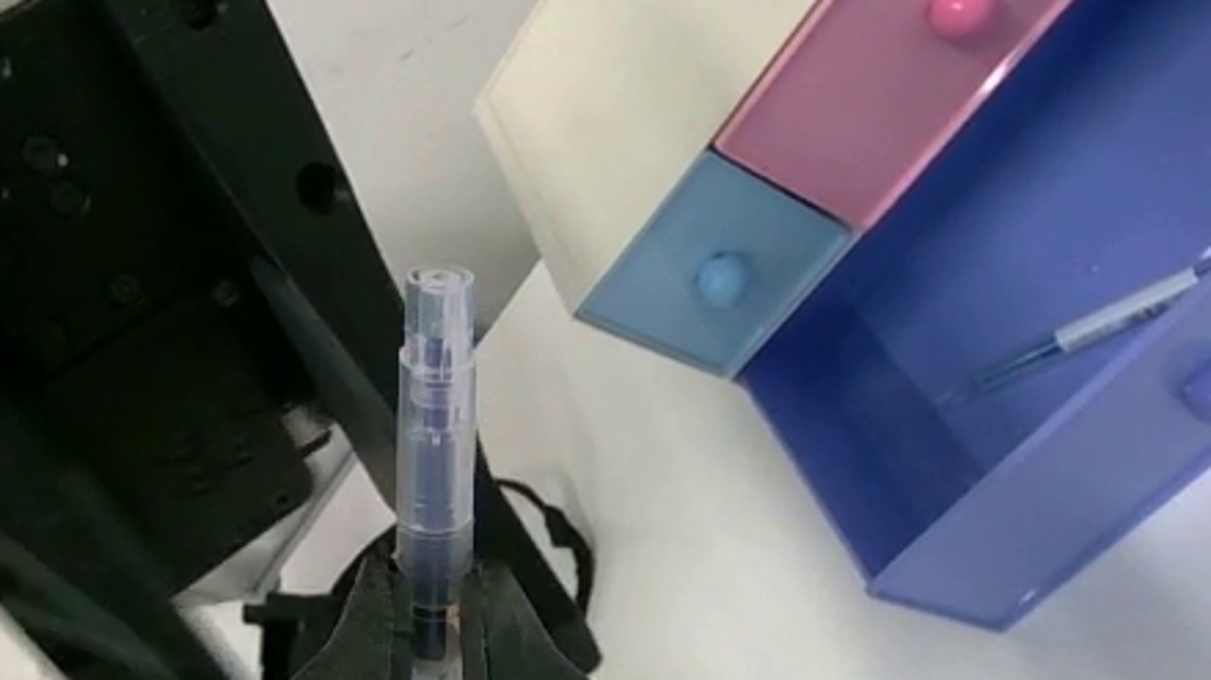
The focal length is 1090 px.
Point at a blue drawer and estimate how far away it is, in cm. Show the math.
Pixel: (733, 249)
Edges: (655, 348), (781, 191)
Size in the image = sqrt((781 - 655)^2 + (348 - 191)^2) = 201 px
Real size: about 7.3 cm
Distance from the camera = focal length * real size / size in the image = 1090 * 7.3 / 201 = 39.6 cm
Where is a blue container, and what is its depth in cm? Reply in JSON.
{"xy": [1154, 130], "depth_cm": 39.2}
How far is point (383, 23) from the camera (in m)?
0.692
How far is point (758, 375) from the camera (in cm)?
44.0
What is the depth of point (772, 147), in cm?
36.1
